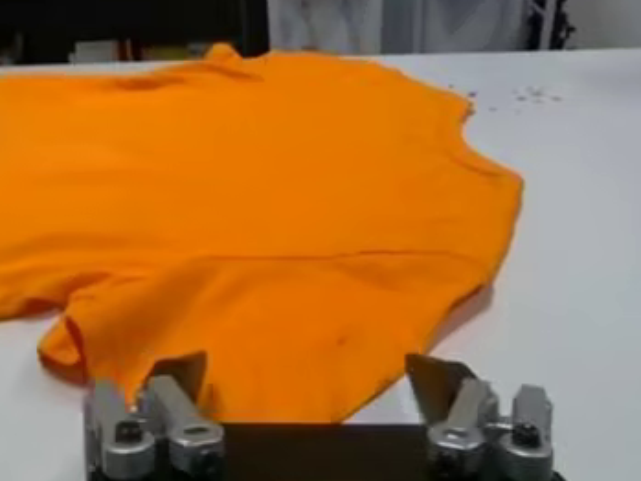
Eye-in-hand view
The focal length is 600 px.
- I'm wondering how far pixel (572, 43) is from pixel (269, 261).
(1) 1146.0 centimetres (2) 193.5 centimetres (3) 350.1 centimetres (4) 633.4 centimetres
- 2
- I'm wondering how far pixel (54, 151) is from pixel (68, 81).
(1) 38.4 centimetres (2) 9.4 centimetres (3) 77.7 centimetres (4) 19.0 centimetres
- 4
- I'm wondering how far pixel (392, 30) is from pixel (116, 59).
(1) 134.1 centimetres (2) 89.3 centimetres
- 2
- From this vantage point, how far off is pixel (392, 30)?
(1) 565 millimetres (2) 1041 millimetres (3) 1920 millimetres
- 3
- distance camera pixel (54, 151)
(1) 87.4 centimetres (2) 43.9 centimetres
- 2
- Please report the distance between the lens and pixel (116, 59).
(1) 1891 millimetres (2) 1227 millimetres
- 1
